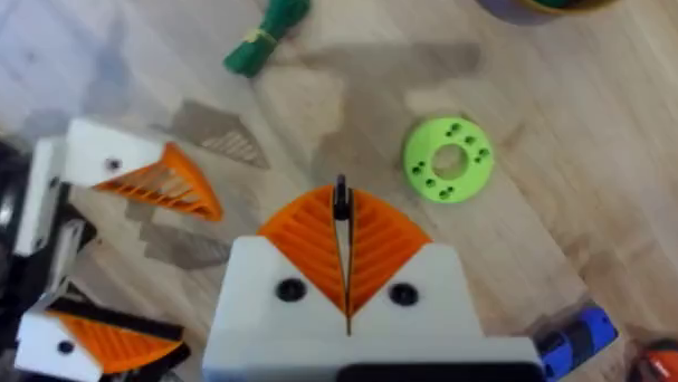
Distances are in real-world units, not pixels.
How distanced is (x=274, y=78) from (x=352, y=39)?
0.085 metres

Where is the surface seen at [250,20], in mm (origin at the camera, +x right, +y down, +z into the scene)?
(-83, -162, 384)

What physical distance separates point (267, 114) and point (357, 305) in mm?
302

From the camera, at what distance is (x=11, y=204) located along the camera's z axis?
0.752 ft

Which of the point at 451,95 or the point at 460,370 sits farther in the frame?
the point at 451,95

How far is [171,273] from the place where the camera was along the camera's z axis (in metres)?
0.459

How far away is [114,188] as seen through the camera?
10.11 inches

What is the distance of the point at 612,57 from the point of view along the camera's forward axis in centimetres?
40.2

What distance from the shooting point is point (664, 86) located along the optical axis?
0.411 m

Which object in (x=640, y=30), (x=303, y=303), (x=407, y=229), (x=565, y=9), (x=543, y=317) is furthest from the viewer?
(x=543, y=317)

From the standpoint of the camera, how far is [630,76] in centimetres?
40.7

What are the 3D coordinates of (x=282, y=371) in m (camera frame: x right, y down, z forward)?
(-0.014, 0.045, 0.102)

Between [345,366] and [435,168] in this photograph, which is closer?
[345,366]

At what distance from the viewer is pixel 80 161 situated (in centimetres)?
24.2

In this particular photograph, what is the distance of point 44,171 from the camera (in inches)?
8.97

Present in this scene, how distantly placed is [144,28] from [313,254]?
1.096ft

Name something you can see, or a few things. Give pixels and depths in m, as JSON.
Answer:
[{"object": "tiny black screw", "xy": [342, 201], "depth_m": 0.181}, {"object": "worktop", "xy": [604, 135], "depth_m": 0.425}]

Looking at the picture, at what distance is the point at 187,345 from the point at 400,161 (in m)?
0.326
